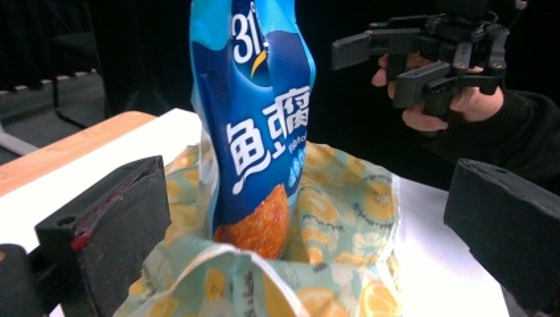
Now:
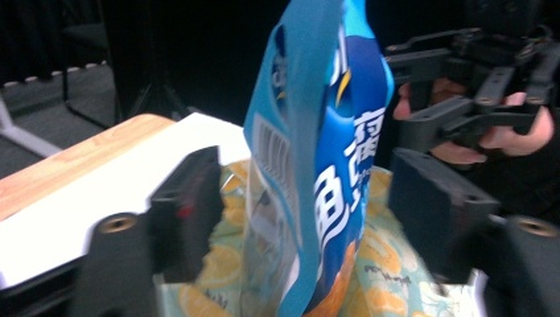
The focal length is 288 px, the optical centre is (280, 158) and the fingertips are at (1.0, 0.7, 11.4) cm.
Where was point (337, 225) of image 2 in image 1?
[259, 164]
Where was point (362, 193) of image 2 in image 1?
[296, 154]
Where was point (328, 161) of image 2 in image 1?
[246, 115]
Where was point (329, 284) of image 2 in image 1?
[252, 206]
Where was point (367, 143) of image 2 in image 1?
[297, 114]
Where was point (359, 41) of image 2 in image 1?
[284, 35]
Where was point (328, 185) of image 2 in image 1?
[247, 132]
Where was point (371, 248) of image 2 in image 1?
[312, 204]
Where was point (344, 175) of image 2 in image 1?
[263, 128]
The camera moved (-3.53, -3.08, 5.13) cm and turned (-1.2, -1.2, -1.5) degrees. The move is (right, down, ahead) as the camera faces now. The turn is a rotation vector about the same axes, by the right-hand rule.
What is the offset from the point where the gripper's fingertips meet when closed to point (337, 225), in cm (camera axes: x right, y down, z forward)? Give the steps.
Same point in image 1: (259, 164)
Lens distortion: small
Without the rotation = (259, 164) rotated by (1.2, 1.2, 1.5) degrees = (265, 157)
Parallax in x = 265 - 337 = -72 px
Pixels from centre = 265 - 280 = -15 px
Depth = (focal length * move right - pixels from centre * move ahead) / parallax = (288 * (-3.53) - (-15) * 5.13) / (-72) = (-1016.64 - (-76.95)) / (-72) = -939.69 / (-72) = 13.1 cm
Right of the camera = (x - centre x) * depth / focal length = (337 - 280) * 13.1 / 288 = 2.6 cm
Down from the camera = (y - centre y) * depth / focal length = (225 - 158) * 13.1 / 288 = 3.0 cm
From the fingertips = (right, down, depth) - fingertips = (2.6, 3.0, 13.1) - (1.0, 0.7, 11.4) = (1.6, 2.3, 1.7) cm
Between the fingers? no
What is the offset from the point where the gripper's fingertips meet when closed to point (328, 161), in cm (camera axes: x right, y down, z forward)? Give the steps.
Same point in image 1: (246, 115)
Lens distortion: small
Without the rotation = (246, 115) rotated by (1.2, 1.2, 1.5) degrees = (253, 108)
Parallax in x = 253 - 328 = -75 px
Pixels from centre = 253 - 280 = -27 px
Depth = (focal length * move right - pixels from centre * move ahead) / parallax = (288 * (-3.53) - (-27) * 5.13) / (-75) = (-1016.64 - (-138.51)) / (-75) = -878.13 / (-75) = 11.7 cm
Right of the camera = (x - centre x) * depth / focal length = (328 - 280) * 11.7 / 288 = 1.9 cm
Down from the camera = (y - centre y) * depth / focal length = (161 - 158) * 11.7 / 288 = 0.1 cm
From the fingertips = (right, down, depth) - fingertips = (1.9, 0.1, 11.7) - (1.0, 0.7, 11.4) = (0.9, -0.6, 0.3) cm
Between the fingers? maybe
